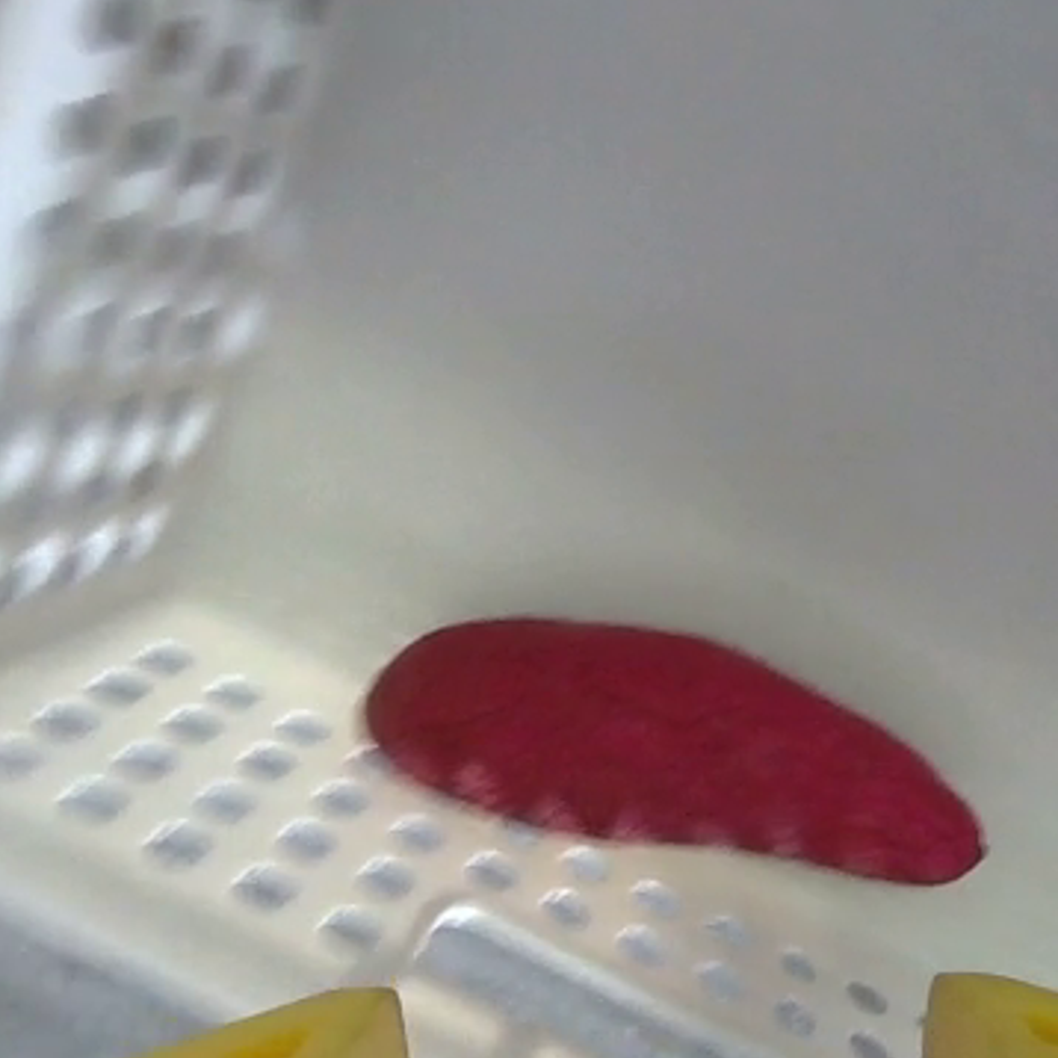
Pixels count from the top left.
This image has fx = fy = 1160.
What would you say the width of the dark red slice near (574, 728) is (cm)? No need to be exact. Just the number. 4
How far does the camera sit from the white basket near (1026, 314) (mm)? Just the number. 206
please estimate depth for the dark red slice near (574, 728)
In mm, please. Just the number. 201
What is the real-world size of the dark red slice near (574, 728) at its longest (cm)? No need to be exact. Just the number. 11
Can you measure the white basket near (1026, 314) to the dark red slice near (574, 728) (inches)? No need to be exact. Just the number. 4
